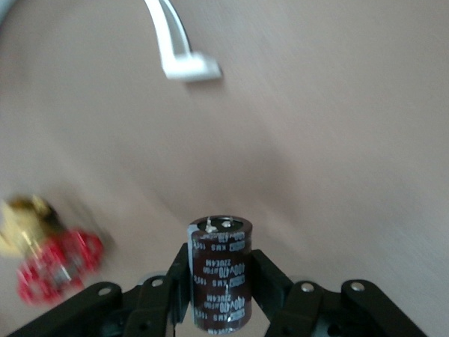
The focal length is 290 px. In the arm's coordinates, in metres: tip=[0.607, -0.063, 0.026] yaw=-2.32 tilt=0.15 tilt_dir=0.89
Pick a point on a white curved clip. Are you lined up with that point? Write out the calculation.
White curved clip: pixel (183, 64)
Where the gripper would land: (223, 270)
Offset right in the picture ≈ -0.021 m
Offset up in the picture ≈ 0.116 m
Picture right, in the arm's axes = (cos(yaw), sin(yaw)) = (cos(-2.32), sin(-2.32)) = (-0.681, -0.732)
Picture up, in the arm's axes = (-sin(yaw), cos(yaw)) = (0.732, -0.681)
Move = offset right × picture right + offset up × picture up = -0.021 × (-0.681, -0.732) + 0.116 × (0.732, -0.681) = (0.099, -0.064) m
Target = tip + move = (0.607, -0.063) + (0.099, -0.064) = (0.706, -0.127) m
Distance to move = √(0.099² + (-0.064)²) = 0.118 m
Lined up (within 0.02 m)? 0.118 ≥ 0.02, so no
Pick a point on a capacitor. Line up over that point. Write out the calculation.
Capacitor: pixel (218, 239)
Where the gripper would land: (223, 270)
Offset right in the picture ≈ 0.008 m
Offset up in the picture ≈ 0.033 m
Picture right, in the arm's axes = (cos(yaw), sin(yaw)) = (cos(-2.32), sin(-2.32)) = (-0.681, -0.732)
Picture up, in the arm's axes = (-sin(yaw), cos(yaw)) = (0.732, -0.681)
Move = offset right × picture right + offset up × picture up = 0.008 × (-0.681, -0.732) + 0.033 × (0.732, -0.681) = (0.019, -0.028) m
Target = tip + move = (0.607, -0.063) + (0.019, -0.028) = (0.626, -0.091) m
Distance to move = √(0.019² + (-0.028)²) = 0.034 m
Lined up already (within 0.02 m)? 0.034 ≥ 0.02, so no
